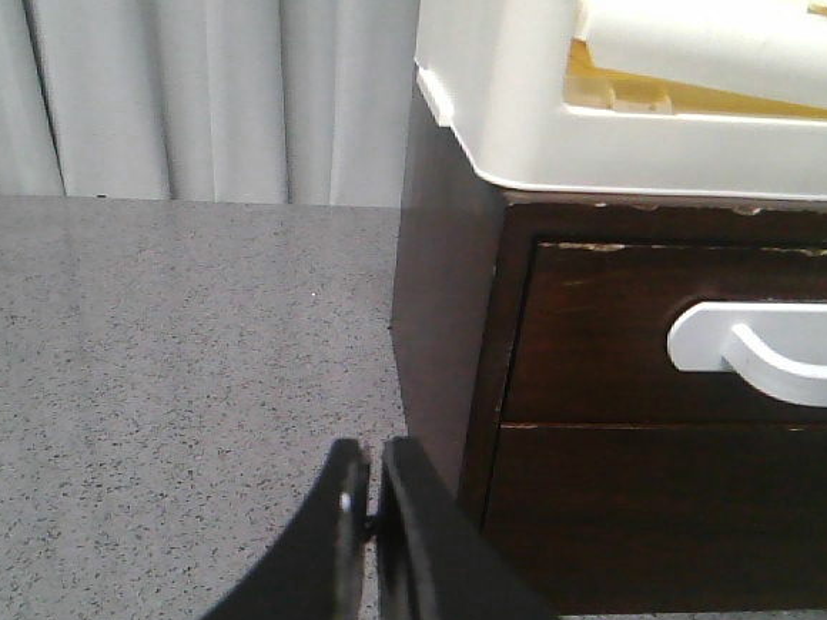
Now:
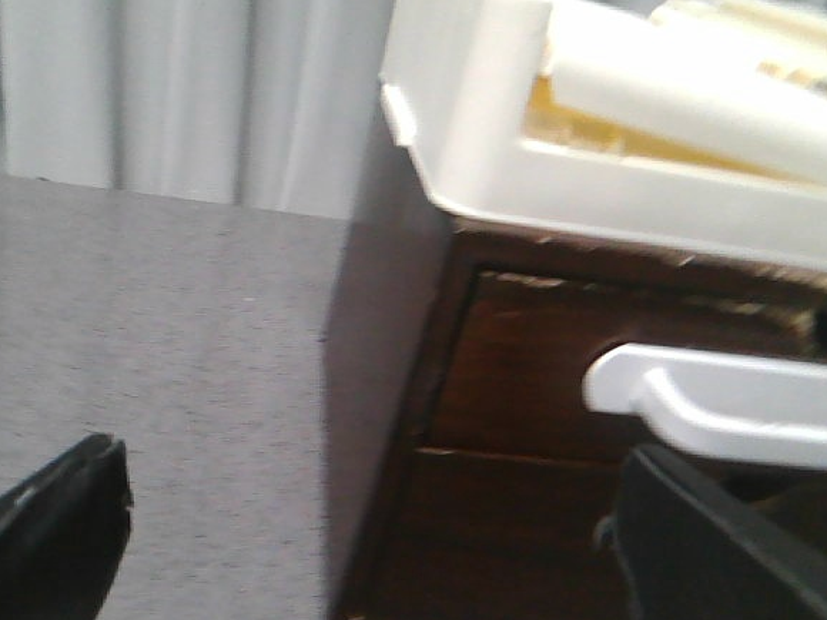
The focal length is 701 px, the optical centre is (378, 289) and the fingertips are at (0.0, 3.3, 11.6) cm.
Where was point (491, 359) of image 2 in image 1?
[562, 330]
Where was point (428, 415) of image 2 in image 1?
[503, 391]
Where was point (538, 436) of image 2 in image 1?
[624, 402]
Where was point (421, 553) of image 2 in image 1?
[520, 528]
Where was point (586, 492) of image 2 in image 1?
[684, 454]
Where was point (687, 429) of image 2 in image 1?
[789, 381]
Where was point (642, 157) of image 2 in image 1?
[694, 112]
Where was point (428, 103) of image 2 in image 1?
[464, 82]
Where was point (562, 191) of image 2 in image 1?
[614, 154]
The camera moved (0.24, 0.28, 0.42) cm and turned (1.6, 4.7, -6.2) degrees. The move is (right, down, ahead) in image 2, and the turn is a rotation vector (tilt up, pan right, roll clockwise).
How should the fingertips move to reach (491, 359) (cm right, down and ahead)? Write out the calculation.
Match in image 1: (562, 330)
Lens distortion: small
Without the rotation = (562, 330) rotated by (-1.6, -4.7, 6.2) degrees = (496, 365)
Shift in y = 365 - 359 = 6 px, too small to triangulate
Depth ~ 26.8 cm
Right of the camera = (x - centre x) * depth / focal length = (491 - 378) * 26.8 / 701 = 4.3 cm
Down from the camera = (y - centre y) * depth / focal length = (359 - 289) * 26.8 / 701 = 2.7 cm
Offset = (right, down, depth) - fingertips = (4.3, 2.7, 26.8) - (0.0, 3.3, 11.6) = (4.3, -0.6, 15.2) cm
Between the fingers? no
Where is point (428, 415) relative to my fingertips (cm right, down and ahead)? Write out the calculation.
Match in image 1: (503, 391)
Lens distortion: small
Without the rotation = (503, 391) rotated by (-1.6, -4.7, 6.2) degrees = (432, 420)
Shift in y = 420 - 415 = 5 px, too small to triangulate
Depth ~ 27.7 cm
Right of the camera = (x - centre x) * depth / focal length = (428 - 378) * 27.7 / 701 = 2.0 cm
Down from the camera = (y - centre y) * depth / focal length = (415 - 289) * 27.7 / 701 = 5.0 cm
Offset = (right, down, depth) - fingertips = (2.0, 5.0, 27.7) - (0.0, 3.3, 11.6) = (2.0, 1.7, 16.1) cm
Between the fingers? no
